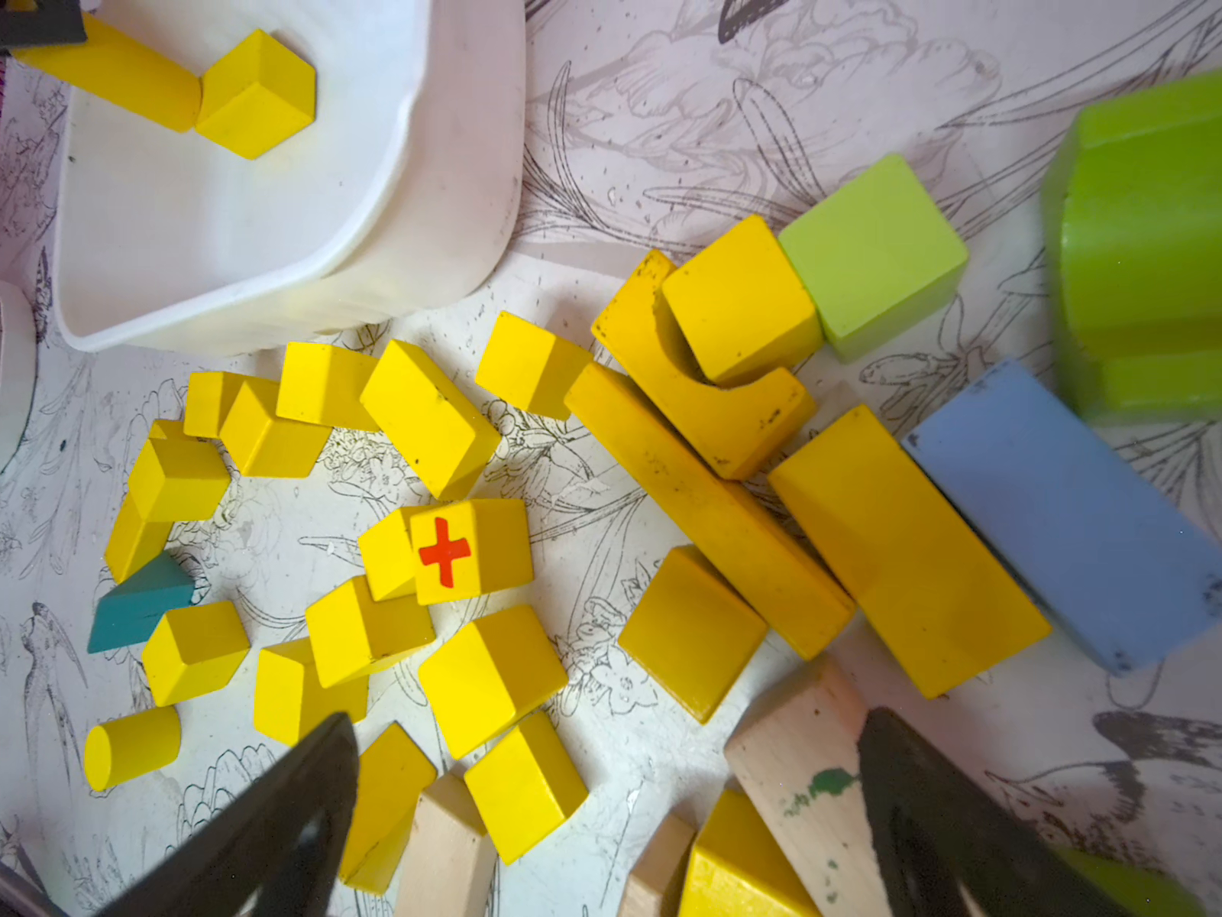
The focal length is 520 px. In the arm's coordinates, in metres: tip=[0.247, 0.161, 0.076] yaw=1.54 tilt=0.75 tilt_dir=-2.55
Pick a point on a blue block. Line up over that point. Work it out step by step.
Blue block: at (1131, 578)
Spot straight below the gripper: (684, 683)
Gap right in the picture ≈ 0.090 m
Gap up in the picture ≈ 0.028 m
Picture right, in the arm's axes = (cos(yaw), sin(yaw)) = (cos(1.54), sin(1.54)) = (0.031, 1.000)
Picture up, in the arm's axes = (-sin(yaw), cos(yaw)) = (-1.000, 0.031)
Move = gap right × picture right + gap up × picture up = 0.090 × (0.031, 1.000) + 0.028 × (-1.000, 0.031) = (-0.025, 0.091) m
New position = tip + move = (0.247, 0.161) + (-0.025, 0.091) = (0.222, 0.252) m
Length of the move = √((-0.025)² + 0.091²) = 0.094 m
Lined up already (within 0.02 m)? 0.094 ≥ 0.02, so no
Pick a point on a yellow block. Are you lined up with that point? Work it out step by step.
Yellow block: at (952, 616)
Spot straight below the gripper: (684, 683)
Gap right in the picture ≈ 0.058 m
Gap up in the picture ≈ 0.019 m
Picture right, in the arm's axes = (cos(yaw), sin(yaw)) = (cos(1.54), sin(1.54)) = (0.031, 1.000)
Picture up, in the arm's axes = (-sin(yaw), cos(yaw)) = (-1.000, 0.031)
Move = gap right × picture right + gap up × picture up = 0.058 × (0.031, 1.000) + 0.019 × (-1.000, 0.031) = (-0.017, 0.059) m
New position = tip + move = (0.247, 0.161) + (-0.017, 0.059) = (0.230, 0.220) m
Length of the move = √((-0.017)² + 0.059²) = 0.061 m
Lined up (within 0.02 m)? 0.061 ≥ 0.02, so no
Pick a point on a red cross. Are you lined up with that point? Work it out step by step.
Red cross: at (444, 552)
Spot straight below the gripper: (684, 683)
Gap right in the picture ≈ -0.082 m
Gap up in the picture ≈ 0.028 m
Picture right, in the arm's axes = (cos(yaw), sin(yaw)) = (cos(1.54), sin(1.54)) = (0.031, 1.000)
Picture up, in the arm's axes = (-sin(yaw), cos(yaw)) = (-1.000, 0.031)
Move = gap right × picture right + gap up × picture up = -0.082 × (0.031, 1.000) + 0.028 × (-1.000, 0.031) = (-0.031, -0.081) m
New position = tip + move = (0.247, 0.161) + (-0.031, -0.081) = (0.216, 0.080) m
Length of the move = √((-0.031)² + (-0.081)²) = 0.087 m
Lined up (within 0.02 m)? 0.087 ≥ 0.02, so no
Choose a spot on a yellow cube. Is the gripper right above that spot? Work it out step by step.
Yellow cube: at (260, 81)
Spot straight below the gripper: (684, 683)
Gap right in the picture ≈ -0.201 m
Gap up in the picture ≈ 0.227 m
Picture right, in the arm's axes = (cos(yaw), sin(yaw)) = (cos(1.54), sin(1.54)) = (0.031, 1.000)
Picture up, in the arm's axes = (-sin(yaw), cos(yaw)) = (-1.000, 0.031)
Move = gap right × picture right + gap up × picture up = -0.201 × (0.031, 1.000) + 0.227 × (-1.000, 0.031) = (-0.233, -0.194) m
New position = tip + move = (0.247, 0.161) + (-0.233, -0.194) = (0.014, -0.033) m
Length of the move = √((-0.233)² + (-0.194)²) = 0.303 m
Lined up (within 0.02 m)? 0.303 ≥ 0.02, so no
